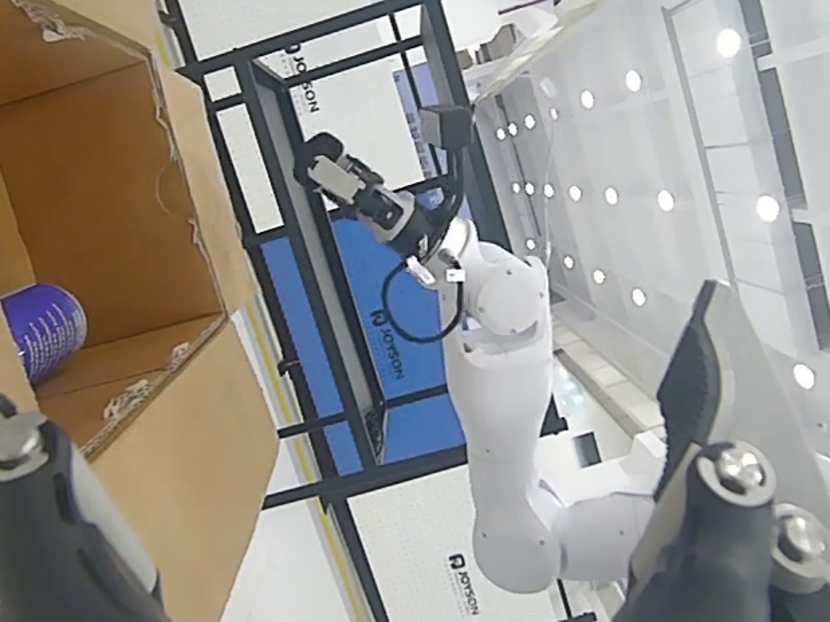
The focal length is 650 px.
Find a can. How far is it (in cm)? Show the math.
Pixel: (47, 322)
Opposite edges: (34, 284), (62, 362)
Span in the image = √((62 - 34)² + (362 - 284)²) = 83 px
True span ≈ 5.9 cm
Distance = focal length · true span / span in the image = 650 · 5.9 / 83 = 46.2 cm
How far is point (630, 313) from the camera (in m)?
6.41
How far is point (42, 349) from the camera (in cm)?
42.2
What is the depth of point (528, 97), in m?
6.81
